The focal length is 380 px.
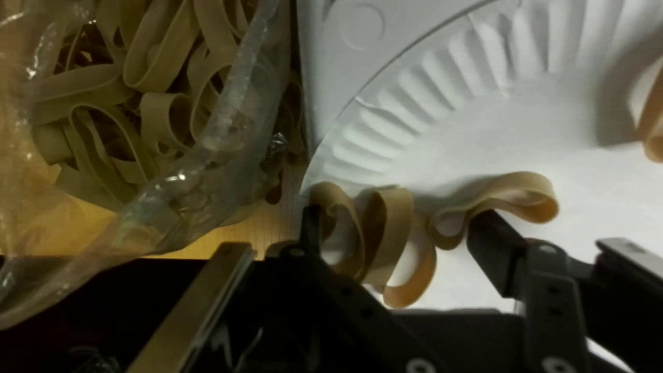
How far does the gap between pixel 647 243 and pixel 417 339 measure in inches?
5.34

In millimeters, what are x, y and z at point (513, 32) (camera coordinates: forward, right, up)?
(110, 53, 45)

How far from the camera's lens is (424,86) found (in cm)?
12.4

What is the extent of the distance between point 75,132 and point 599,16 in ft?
0.686

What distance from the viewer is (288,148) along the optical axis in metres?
0.212

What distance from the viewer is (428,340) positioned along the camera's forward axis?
0.086 metres

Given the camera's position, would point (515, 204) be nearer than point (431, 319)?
No

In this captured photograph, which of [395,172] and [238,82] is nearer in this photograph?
[238,82]

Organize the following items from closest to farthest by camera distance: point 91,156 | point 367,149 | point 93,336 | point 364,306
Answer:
point 364,306, point 367,149, point 91,156, point 93,336

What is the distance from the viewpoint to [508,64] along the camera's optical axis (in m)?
0.116

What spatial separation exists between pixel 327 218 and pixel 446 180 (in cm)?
5.1

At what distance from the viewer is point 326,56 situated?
0.407 ft

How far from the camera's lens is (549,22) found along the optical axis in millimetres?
107

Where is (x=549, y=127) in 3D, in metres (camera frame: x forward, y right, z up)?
(0.129, 0.074, 0.020)

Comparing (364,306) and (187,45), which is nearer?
(364,306)

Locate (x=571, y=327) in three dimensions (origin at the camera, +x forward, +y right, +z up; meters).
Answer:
(0.082, 0.052, -0.030)

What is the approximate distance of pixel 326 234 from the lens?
0.165 metres

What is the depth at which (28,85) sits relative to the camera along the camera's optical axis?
6.71 inches

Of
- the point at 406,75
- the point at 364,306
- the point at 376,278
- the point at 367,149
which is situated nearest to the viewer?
the point at 364,306

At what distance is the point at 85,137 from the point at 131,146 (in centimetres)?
2.8

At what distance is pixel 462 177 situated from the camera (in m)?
0.150

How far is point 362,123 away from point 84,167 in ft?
0.483

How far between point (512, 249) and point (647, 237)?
0.219 ft
